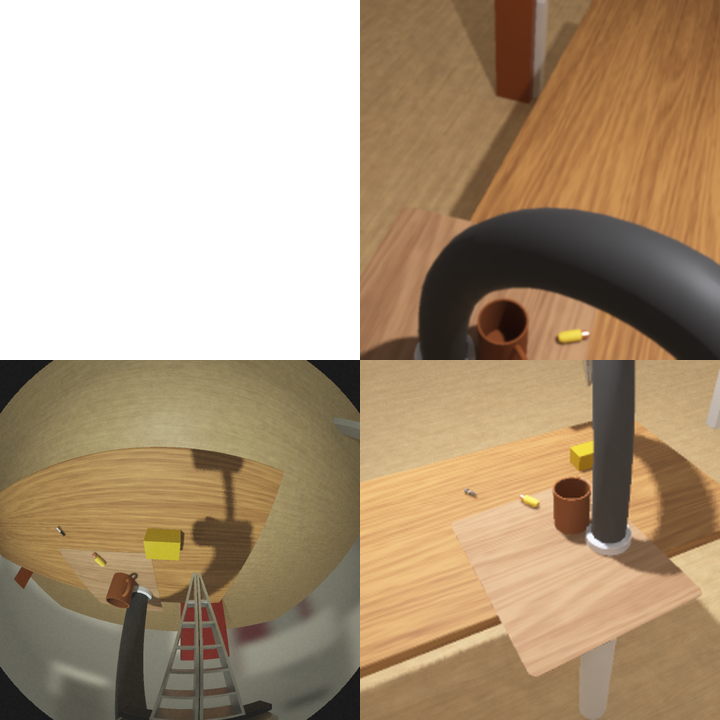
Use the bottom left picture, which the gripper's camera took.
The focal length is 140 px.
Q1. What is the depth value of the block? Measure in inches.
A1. The range from the camera to the block is 10.0 in.

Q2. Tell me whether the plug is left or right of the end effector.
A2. With the gripper as reference, the plug sits to the left.

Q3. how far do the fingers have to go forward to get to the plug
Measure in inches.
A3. Looking down the gripper's axis, the fingertips are behind the plug by 5.2 in.

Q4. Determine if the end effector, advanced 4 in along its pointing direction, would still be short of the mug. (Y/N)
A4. N.

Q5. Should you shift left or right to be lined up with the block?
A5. Compared with the jaws, the block is off to the left.

